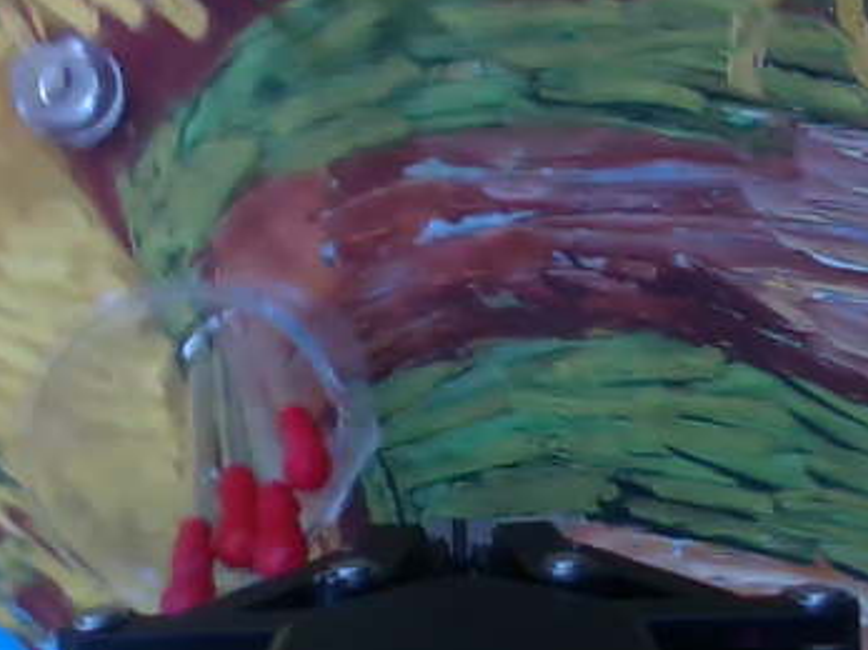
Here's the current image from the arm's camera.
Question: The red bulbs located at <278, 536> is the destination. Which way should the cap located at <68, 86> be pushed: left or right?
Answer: right

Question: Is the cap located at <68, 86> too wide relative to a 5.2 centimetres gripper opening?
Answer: no

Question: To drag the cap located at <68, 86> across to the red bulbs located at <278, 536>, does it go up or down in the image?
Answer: down

